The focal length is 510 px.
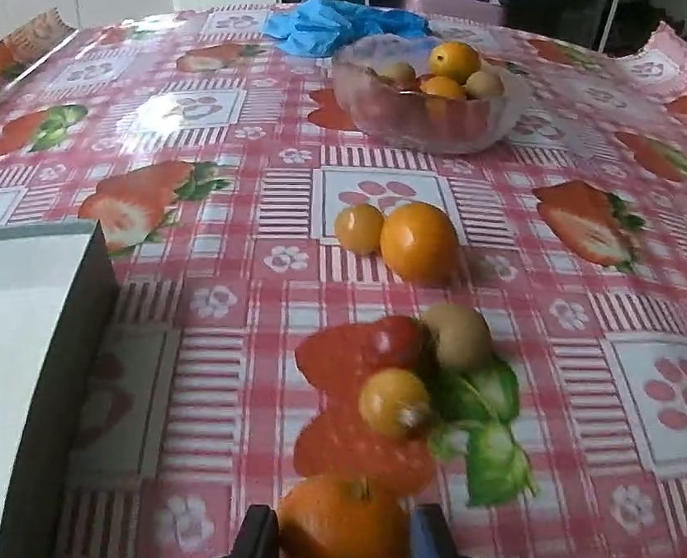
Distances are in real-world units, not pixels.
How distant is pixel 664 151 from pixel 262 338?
392 mm

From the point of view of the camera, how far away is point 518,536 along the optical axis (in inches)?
5.52

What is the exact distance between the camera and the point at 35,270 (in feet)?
0.649

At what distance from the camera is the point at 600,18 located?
4.936 ft

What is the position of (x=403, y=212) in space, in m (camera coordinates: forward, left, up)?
(0.207, -0.024, 0.028)

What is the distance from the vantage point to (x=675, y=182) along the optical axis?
0.339 metres

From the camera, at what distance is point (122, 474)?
0.147 meters

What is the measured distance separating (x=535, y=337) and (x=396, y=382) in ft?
0.261

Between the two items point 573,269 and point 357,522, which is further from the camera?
point 573,269

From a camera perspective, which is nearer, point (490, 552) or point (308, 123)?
point (490, 552)

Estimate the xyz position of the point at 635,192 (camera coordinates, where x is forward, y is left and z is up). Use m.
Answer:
(0.311, -0.200, 0.069)

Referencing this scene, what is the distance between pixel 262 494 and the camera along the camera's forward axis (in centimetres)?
14.7

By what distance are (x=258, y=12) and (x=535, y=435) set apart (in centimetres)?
55.5

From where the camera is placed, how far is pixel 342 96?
30.2 centimetres

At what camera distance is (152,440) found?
157mm

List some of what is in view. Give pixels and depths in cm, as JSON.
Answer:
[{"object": "cherry tomato", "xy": [395, 338], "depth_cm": 17.0}, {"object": "red checked tablecloth", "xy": [679, 285], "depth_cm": 24.4}, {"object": "brownish round fruit", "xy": [455, 333], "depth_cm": 17.4}, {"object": "mandarin", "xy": [343, 541], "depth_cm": 10.8}, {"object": "small yellow fruit", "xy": [392, 401], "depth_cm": 15.5}]

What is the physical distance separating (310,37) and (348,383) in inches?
14.14

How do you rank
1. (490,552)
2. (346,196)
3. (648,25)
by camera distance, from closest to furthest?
(490,552) → (346,196) → (648,25)
